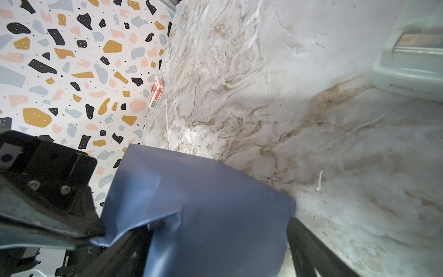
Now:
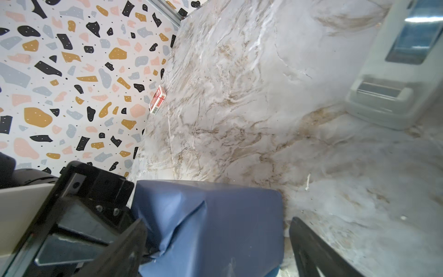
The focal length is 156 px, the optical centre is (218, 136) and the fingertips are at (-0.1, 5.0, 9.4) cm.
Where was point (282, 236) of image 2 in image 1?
[284, 246]
